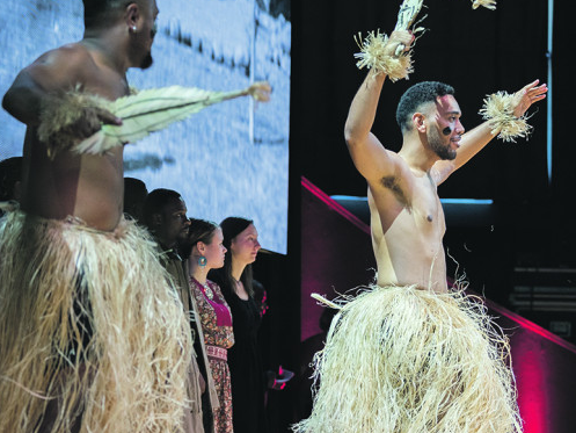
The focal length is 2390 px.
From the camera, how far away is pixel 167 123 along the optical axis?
17.9 feet

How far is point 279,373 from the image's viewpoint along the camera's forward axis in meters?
10.5

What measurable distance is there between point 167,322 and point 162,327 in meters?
0.04

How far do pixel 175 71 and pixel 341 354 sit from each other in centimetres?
167

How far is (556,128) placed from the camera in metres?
13.6

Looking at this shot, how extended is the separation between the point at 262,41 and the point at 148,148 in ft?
6.35

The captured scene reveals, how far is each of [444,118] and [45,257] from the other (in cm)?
284

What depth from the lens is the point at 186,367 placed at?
576 centimetres

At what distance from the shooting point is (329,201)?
11.5 metres

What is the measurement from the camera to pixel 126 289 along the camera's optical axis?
215 inches

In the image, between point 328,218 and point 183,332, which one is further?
point 328,218

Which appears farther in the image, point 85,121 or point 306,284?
point 306,284

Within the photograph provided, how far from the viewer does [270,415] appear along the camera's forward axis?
10858 mm

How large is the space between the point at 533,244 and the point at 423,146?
579 centimetres

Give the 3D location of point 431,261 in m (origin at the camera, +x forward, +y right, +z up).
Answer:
(7.52, 0.45, -0.14)

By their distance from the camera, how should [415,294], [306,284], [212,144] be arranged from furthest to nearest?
[306,284] > [212,144] > [415,294]

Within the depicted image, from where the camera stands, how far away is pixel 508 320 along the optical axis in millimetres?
11963

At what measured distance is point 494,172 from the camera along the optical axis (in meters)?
13.4

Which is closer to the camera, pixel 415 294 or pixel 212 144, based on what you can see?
pixel 415 294

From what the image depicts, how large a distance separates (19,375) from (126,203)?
2.51 m

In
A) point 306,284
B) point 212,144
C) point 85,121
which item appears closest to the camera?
point 85,121

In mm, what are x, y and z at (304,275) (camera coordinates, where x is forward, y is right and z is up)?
(11445, 78, -283)

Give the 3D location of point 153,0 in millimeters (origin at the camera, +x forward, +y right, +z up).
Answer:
(5944, -333, 534)
